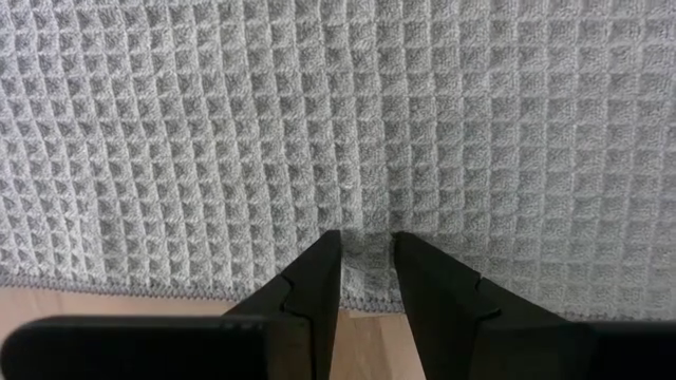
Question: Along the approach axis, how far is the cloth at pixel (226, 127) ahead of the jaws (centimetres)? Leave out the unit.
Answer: 1.0

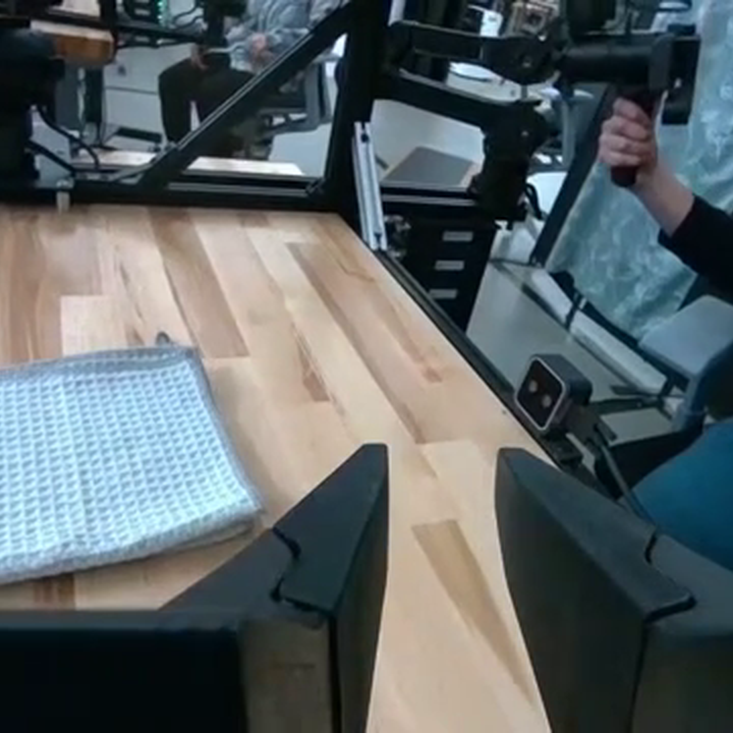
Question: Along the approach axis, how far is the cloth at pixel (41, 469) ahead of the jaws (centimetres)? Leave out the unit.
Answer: 23.3

